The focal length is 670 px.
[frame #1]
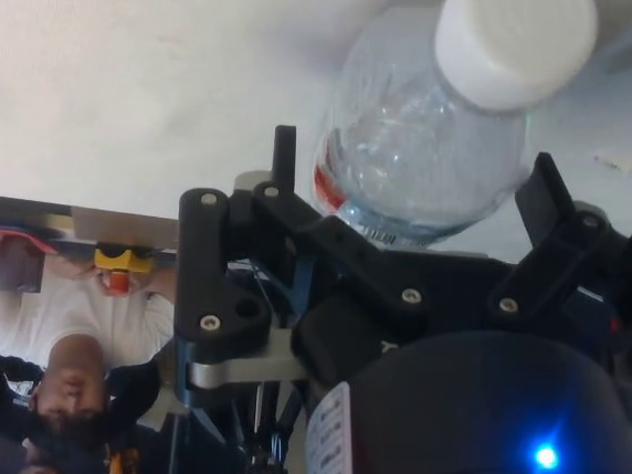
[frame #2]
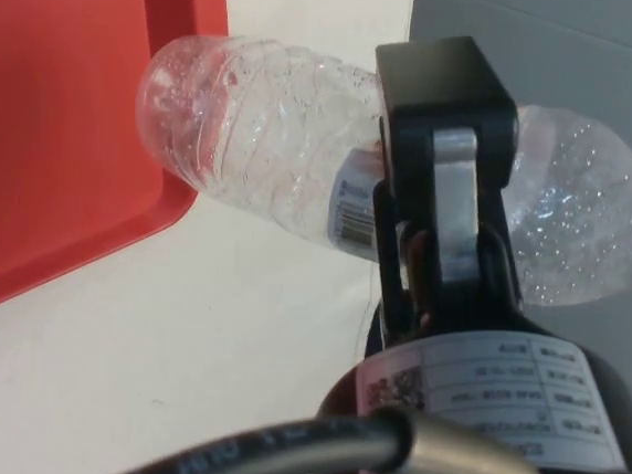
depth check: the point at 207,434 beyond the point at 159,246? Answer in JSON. {"result": true}
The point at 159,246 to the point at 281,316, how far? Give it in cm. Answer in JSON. {"result_cm": 18.3}
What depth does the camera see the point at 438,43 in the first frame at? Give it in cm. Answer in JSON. {"result_cm": 15.6}
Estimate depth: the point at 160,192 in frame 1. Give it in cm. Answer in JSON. {"result_cm": 53.0}
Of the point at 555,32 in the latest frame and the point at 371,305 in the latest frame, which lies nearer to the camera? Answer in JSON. {"result": "point at 371,305 in the latest frame"}
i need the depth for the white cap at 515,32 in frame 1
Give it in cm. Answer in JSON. {"result_cm": 14.0}
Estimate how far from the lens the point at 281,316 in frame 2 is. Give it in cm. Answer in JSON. {"result_cm": 63.0}
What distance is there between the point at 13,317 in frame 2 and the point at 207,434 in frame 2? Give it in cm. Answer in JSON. {"result_cm": 26.7}
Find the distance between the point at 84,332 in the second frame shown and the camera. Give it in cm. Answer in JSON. {"result_cm": 46.7}
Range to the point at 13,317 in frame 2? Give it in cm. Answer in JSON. {"result_cm": 42.0}
